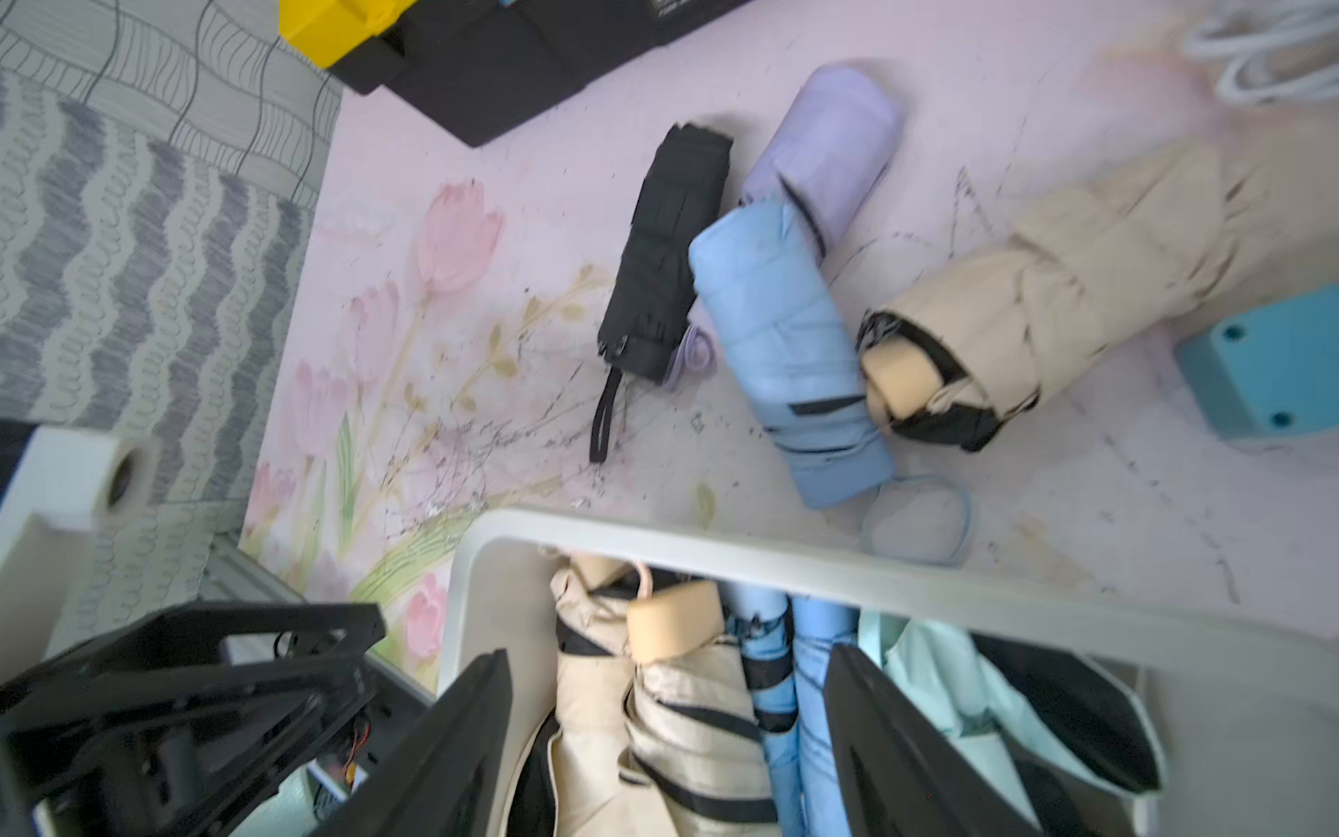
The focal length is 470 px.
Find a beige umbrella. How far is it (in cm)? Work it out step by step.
Pixel: (1118, 254)
Edges: (1017, 220), (1102, 354)
Span in the image = √((1102 - 1017)² + (354 - 220)²) = 159 px
Physical span ≈ 6.7 cm
Distance = focal length × physical span / span in the image = 470 × 6.7 / 159 = 19.8 cm
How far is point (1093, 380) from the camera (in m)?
0.239
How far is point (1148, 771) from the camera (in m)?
0.164
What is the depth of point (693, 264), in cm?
25.6
